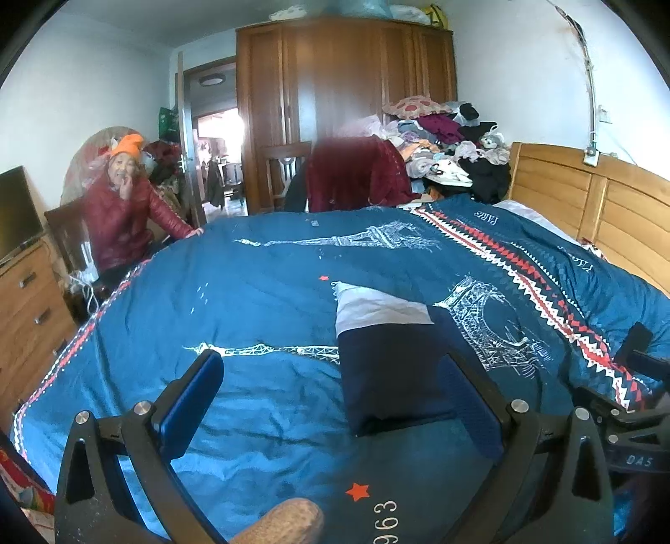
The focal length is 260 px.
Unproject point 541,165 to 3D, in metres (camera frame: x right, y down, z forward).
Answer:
(1.201, -0.656, 1.012)

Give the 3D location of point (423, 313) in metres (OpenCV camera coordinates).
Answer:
(0.202, 0.079, 0.555)

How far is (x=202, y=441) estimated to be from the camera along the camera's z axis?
0.29 metres

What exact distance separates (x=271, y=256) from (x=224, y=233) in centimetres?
40.1

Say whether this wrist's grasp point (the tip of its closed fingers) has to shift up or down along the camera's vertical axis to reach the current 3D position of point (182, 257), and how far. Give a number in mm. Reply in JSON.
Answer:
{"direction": "up", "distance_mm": 116}

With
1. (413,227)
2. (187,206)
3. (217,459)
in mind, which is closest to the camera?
(217,459)

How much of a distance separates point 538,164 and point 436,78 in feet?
4.52

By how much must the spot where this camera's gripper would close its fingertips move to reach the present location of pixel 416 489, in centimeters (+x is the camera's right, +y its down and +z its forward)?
(10.8, 23.8, 10.6)

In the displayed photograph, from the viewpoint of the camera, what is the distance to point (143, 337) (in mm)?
475

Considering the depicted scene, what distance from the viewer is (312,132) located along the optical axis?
1.99 m

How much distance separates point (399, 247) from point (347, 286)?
380 mm

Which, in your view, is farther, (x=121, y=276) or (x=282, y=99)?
(x=282, y=99)

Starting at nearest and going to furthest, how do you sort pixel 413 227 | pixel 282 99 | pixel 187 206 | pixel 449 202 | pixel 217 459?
pixel 217 459, pixel 413 227, pixel 449 202, pixel 282 99, pixel 187 206

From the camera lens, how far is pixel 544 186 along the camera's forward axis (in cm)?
101.2

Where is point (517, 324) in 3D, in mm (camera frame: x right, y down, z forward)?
(424, 105, 475)

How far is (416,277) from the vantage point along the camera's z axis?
724mm

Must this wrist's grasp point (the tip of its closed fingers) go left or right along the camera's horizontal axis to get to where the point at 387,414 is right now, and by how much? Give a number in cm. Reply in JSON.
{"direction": "right", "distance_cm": 7.8}

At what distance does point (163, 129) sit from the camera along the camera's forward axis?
202.1 cm

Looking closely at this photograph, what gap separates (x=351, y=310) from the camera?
1.838ft

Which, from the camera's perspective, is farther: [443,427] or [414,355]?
[414,355]

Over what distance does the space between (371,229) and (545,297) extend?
78.3cm

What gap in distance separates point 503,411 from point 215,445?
14.83 inches

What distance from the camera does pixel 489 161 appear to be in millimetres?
1325

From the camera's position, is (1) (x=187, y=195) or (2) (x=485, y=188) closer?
(2) (x=485, y=188)

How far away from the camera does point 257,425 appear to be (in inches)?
13.04

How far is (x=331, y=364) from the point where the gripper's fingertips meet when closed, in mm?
350

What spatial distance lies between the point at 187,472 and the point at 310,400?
235 millimetres
